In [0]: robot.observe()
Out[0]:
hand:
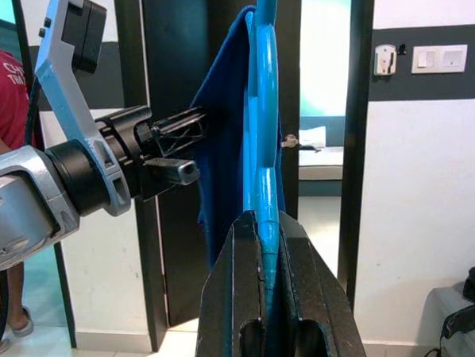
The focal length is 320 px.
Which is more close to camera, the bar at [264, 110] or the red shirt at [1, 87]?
the bar

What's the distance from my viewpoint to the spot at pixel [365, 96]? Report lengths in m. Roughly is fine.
0.97 m

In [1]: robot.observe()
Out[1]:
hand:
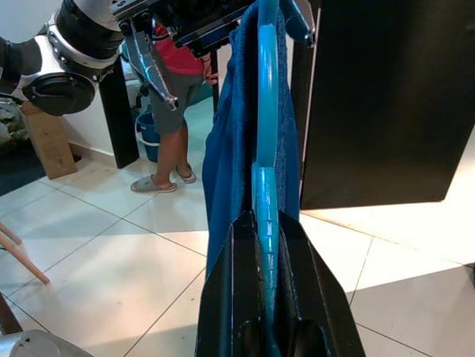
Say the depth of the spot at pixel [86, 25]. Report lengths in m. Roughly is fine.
0.28 m

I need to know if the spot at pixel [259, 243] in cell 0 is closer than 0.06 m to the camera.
no

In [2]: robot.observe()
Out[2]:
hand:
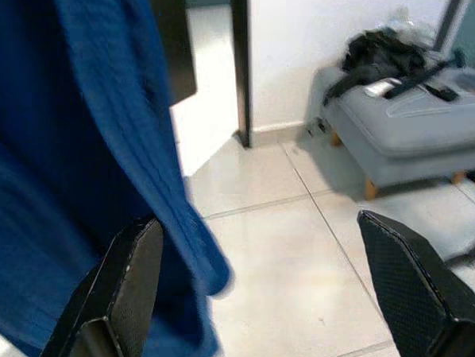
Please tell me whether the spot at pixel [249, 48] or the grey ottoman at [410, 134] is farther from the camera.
the spot at pixel [249, 48]

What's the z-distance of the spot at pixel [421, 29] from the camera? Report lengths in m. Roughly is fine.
0.95 m

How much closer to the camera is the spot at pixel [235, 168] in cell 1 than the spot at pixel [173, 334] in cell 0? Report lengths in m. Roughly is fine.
1.19 m

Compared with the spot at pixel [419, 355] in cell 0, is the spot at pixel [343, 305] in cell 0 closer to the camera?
yes

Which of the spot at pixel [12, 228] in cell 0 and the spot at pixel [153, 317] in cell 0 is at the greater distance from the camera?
the spot at pixel [153, 317] in cell 0

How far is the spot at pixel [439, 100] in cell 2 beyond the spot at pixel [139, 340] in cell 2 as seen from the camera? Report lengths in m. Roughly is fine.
0.84 m

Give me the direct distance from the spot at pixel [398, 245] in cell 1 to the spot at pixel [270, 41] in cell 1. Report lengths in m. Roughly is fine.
1.29 m

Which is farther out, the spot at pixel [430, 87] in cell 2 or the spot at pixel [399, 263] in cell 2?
the spot at pixel [430, 87] in cell 2

